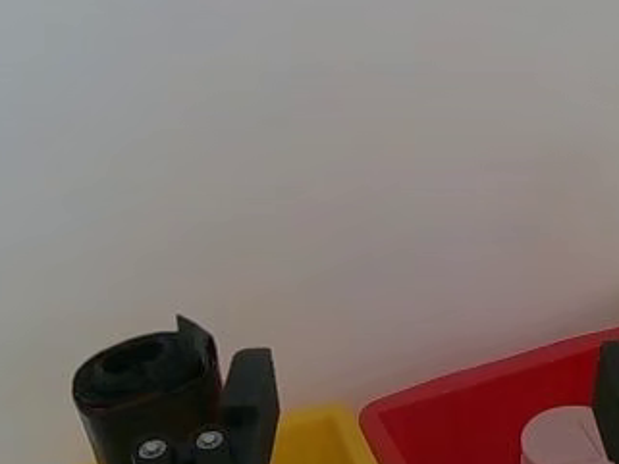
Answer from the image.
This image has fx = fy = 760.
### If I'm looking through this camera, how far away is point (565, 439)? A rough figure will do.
31 centimetres

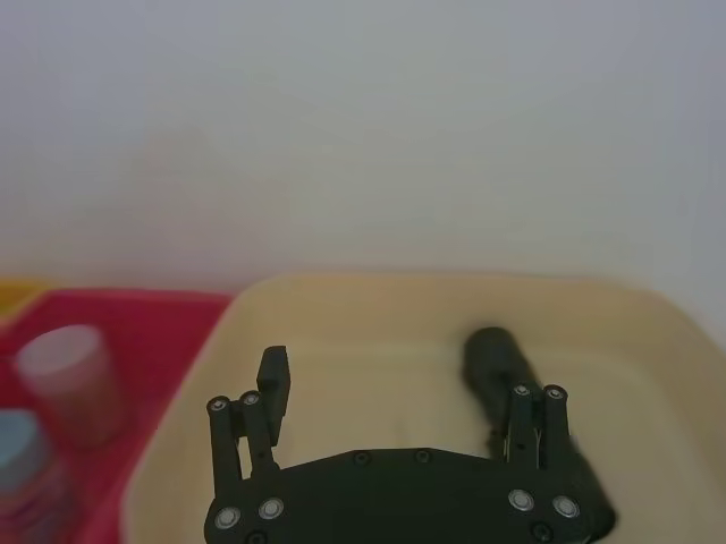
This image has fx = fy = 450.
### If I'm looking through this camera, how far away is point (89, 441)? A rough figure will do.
32 centimetres

